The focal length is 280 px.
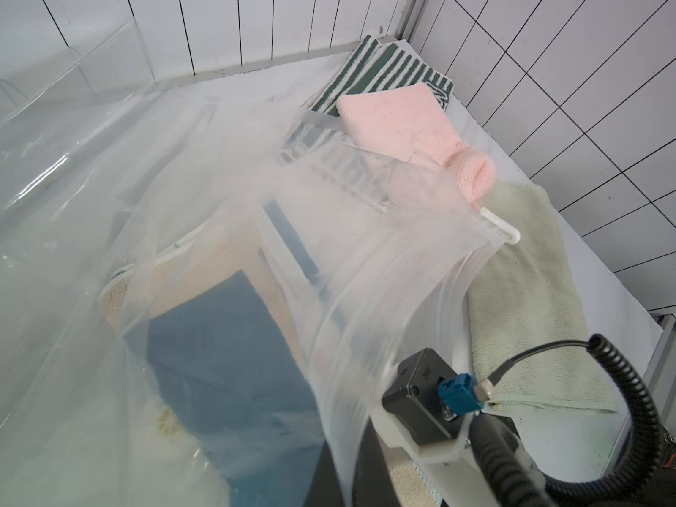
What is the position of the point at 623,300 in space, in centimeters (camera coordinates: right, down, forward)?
(46.7, 7.2, 46.9)

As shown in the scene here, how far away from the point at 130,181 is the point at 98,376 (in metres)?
0.193

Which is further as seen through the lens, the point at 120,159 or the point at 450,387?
the point at 120,159

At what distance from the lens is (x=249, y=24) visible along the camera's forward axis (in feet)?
1.341

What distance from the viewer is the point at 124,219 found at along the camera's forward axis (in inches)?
11.78

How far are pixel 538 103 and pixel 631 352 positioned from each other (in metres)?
0.400

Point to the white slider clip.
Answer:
(501, 225)

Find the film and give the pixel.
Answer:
[358, 306]

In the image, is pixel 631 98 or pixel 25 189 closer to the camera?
pixel 25 189

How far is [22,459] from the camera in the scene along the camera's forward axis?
0.699 ft

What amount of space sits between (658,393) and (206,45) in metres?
0.790

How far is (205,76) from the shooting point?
1.337 ft

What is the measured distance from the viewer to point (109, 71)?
1.138 ft

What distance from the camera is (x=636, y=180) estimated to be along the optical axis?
439 millimetres

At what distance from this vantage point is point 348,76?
47.6 cm

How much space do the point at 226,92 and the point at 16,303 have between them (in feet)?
1.075

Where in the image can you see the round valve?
(167, 421)

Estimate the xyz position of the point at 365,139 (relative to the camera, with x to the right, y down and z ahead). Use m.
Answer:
(0.039, -0.151, 0.404)

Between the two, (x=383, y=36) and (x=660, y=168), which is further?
(x=383, y=36)

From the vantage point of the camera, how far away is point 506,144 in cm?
56.1
